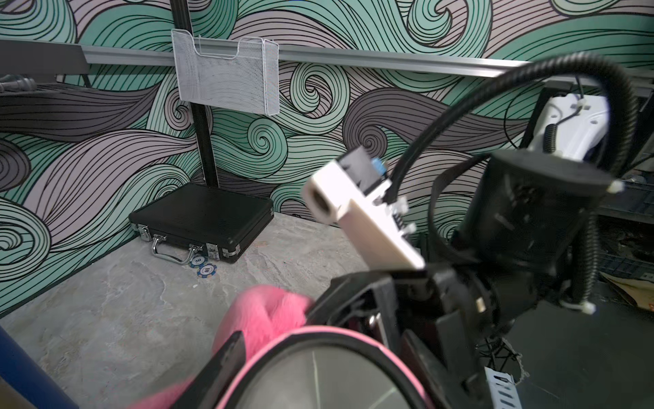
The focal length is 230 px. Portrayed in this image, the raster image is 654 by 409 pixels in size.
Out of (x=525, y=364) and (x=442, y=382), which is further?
(x=525, y=364)

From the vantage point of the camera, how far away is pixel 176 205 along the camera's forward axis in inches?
24.14

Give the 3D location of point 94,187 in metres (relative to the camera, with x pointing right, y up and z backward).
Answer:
(-0.533, 0.047, -0.533)

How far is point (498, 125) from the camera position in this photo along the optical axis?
1.653ft

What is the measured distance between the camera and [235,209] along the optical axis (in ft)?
2.01

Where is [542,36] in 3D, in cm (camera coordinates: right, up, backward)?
(40.3, 29.5, -41.9)

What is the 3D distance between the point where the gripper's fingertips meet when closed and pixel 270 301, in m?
0.05

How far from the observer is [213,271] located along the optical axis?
20.27 inches

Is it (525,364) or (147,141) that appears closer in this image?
(525,364)

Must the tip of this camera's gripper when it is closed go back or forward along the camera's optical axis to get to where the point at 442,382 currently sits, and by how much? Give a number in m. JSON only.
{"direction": "back", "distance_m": 0.029}

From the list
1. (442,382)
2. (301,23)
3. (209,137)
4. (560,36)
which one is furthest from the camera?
(209,137)

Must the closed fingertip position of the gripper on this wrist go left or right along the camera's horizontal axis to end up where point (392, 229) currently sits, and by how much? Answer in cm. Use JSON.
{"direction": "right", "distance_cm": 4.3}

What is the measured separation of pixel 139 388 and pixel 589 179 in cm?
52.1

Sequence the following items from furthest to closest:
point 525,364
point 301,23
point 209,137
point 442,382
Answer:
point 209,137 > point 301,23 > point 525,364 > point 442,382

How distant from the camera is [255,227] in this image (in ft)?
1.95

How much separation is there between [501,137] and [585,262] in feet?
1.52

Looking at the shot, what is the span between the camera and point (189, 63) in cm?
57.7

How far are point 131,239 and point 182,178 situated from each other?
0.22 m

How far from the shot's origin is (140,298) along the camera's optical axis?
0.45 metres

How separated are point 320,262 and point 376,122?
36.2 centimetres

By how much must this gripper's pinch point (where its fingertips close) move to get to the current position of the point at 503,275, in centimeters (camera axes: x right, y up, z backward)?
(12.5, 0.7, -6.3)

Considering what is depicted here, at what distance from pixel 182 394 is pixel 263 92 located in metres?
0.59

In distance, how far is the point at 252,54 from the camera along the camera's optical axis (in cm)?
52.2

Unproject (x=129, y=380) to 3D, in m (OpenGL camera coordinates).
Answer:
(-0.284, -0.237, -0.335)

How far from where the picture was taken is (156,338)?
38.7cm

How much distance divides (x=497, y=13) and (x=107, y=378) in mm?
866

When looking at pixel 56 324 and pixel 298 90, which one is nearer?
pixel 56 324
